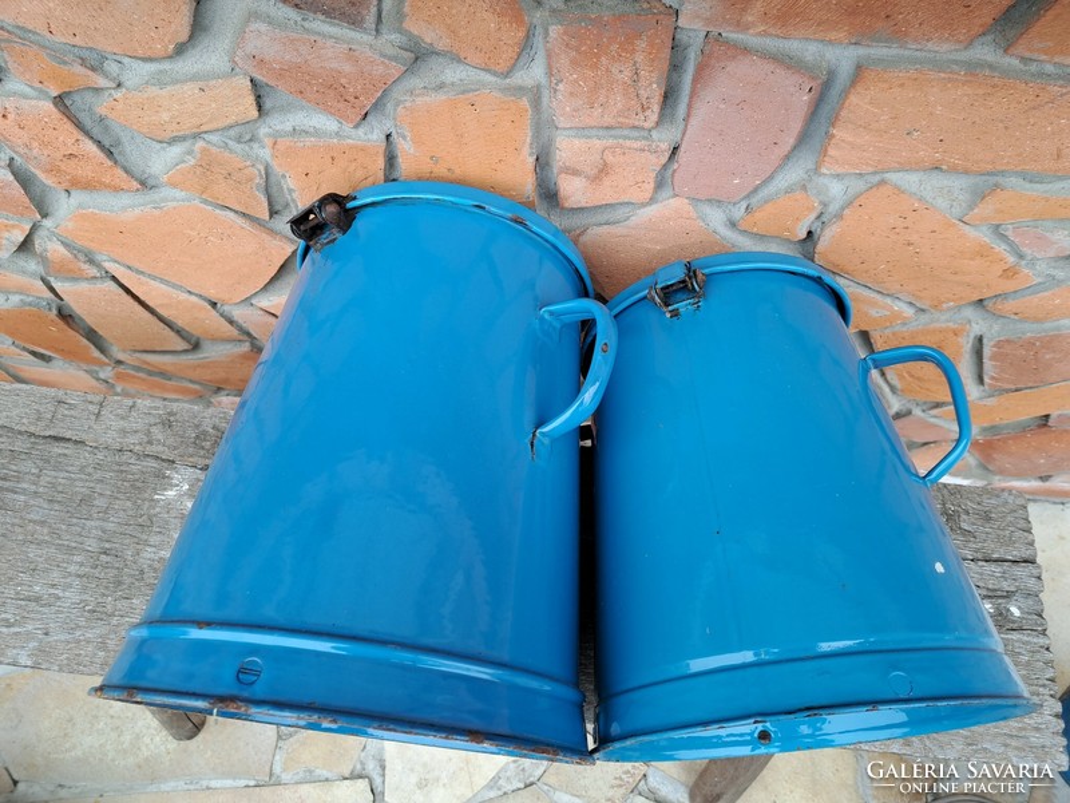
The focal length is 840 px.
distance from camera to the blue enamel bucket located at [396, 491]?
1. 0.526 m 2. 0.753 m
1.

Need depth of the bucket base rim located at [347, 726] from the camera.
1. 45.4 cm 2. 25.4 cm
1.

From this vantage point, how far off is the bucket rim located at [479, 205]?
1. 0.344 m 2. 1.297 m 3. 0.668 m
3.

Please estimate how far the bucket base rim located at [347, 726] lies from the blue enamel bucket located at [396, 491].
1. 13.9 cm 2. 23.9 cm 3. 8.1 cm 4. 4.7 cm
1.

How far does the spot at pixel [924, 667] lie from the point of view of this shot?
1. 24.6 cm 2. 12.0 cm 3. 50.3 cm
3.

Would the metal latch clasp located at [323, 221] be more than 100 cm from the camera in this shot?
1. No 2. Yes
1.

